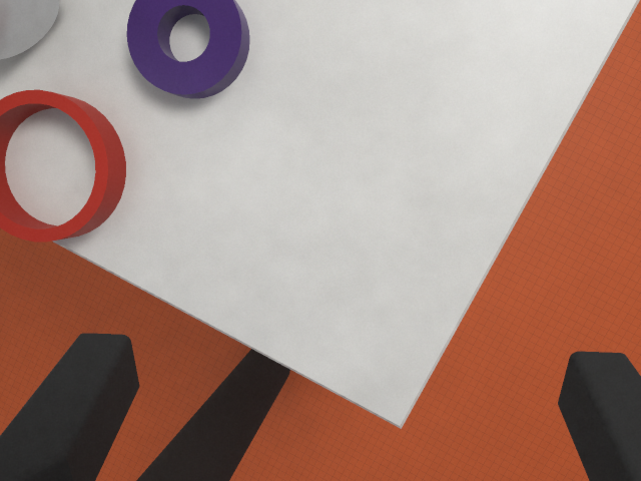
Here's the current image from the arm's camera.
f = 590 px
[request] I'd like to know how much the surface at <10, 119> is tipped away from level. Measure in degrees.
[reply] 90 deg
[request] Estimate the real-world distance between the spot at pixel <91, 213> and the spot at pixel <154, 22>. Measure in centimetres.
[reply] 12.0 cm
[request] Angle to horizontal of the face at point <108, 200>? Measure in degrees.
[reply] 90 deg
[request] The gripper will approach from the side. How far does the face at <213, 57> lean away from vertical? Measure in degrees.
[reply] 90 deg
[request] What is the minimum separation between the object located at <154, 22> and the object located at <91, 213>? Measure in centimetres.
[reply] 4.0 cm
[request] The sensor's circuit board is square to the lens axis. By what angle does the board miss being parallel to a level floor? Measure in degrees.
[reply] 10 deg
